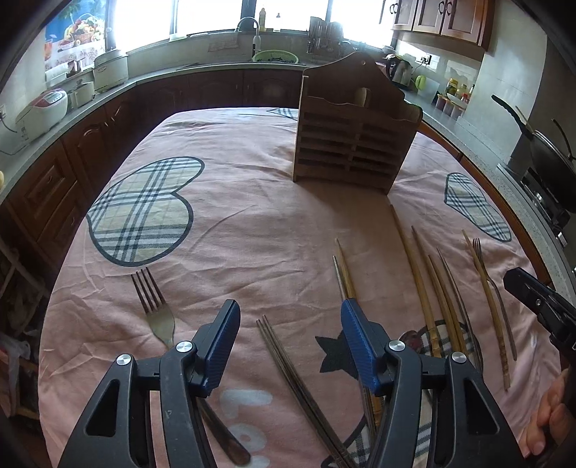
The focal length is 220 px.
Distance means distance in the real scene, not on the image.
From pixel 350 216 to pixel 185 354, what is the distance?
25.1 cm

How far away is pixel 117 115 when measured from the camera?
89.4 centimetres

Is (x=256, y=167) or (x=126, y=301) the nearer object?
(x=126, y=301)

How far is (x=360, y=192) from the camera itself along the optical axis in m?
0.31

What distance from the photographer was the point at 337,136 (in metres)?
0.26

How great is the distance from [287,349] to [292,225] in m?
0.14

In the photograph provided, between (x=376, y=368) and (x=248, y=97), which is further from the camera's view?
(x=248, y=97)

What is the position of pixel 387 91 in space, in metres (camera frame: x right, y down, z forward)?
(0.140, -0.217, 0.238)

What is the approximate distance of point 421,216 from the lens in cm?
29.9

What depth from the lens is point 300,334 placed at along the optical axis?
18.2cm

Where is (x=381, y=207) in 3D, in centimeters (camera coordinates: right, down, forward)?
(13.3, -5.5, 29.7)

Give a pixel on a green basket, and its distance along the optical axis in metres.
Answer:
(275,55), 1.212 metres

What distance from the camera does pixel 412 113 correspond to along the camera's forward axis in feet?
0.75

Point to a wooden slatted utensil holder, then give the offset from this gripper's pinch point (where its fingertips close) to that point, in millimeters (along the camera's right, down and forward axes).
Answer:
(354, 124), offset (83, -186, 112)

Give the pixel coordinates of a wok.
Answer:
(550, 157)

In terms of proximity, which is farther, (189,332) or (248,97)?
(248,97)

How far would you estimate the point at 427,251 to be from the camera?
0.26 metres

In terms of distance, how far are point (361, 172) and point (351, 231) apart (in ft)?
0.33

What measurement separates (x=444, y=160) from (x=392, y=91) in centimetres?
35.1

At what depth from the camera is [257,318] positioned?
0.616ft
